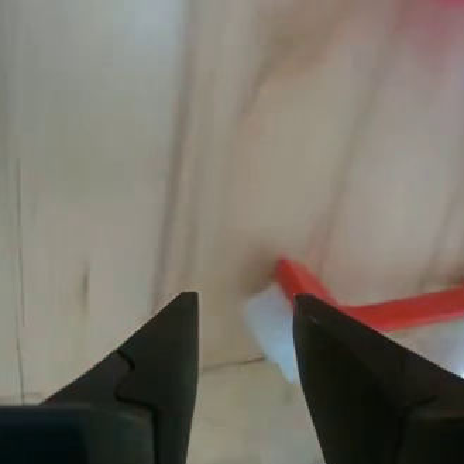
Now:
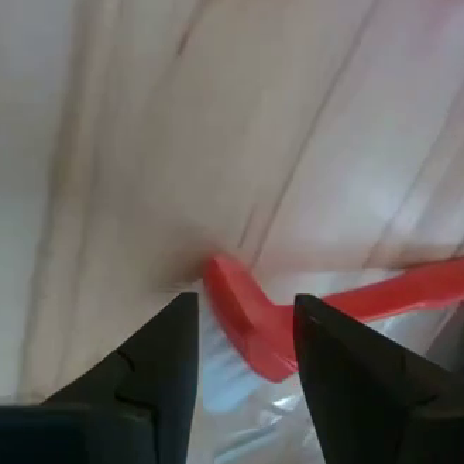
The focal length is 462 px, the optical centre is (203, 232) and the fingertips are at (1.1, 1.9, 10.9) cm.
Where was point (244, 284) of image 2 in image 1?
[311, 285]
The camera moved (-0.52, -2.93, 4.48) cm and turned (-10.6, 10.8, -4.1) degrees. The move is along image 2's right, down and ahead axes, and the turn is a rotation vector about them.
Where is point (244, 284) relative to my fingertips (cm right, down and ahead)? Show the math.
Match in image 1: (311, 285)
Lens distortion: small
With the camera's turn undone = (311, 285) rotated by (10.6, -10.8, 4.1) degrees = (221, 203)
Disparity in y = 203 - 284 = -81 px
Pixels from centre = 203 - 232 = -29 px
Depth = (focal length * move down - pixels from centre * move ahead) / disparity = (462 * (-2.93) - (-29) * 4.48) / (-81) = (-1353.66 - (-129.92)) / (-81) = -1223.74 / (-81) = 15.1 cm
Right of the camera = (x - centre x) * depth / focal length = (244 - 203) * 15.1 / 462 = 1.3 cm
Down from the camera = (y - centre y) * depth / focal length = (284 - 232) * 15.1 / 462 = 1.7 cm
Offset = (right, down, depth) - fingertips = (1.3, 1.7, 15.1) - (1.1, 1.9, 10.9) = (0.2, -0.2, 4.2) cm
Is that point where the fingertips would close? no
